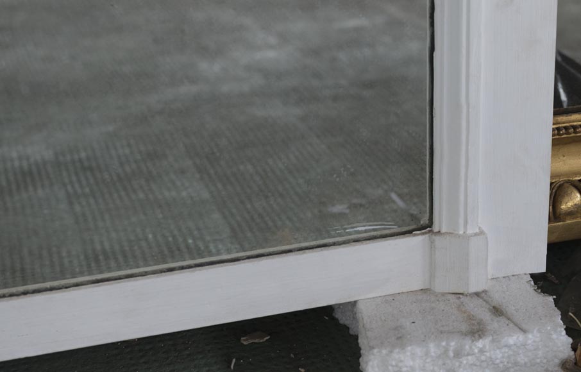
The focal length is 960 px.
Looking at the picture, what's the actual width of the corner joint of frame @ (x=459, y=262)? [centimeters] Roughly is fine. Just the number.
7
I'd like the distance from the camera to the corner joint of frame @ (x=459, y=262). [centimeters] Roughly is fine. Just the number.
111
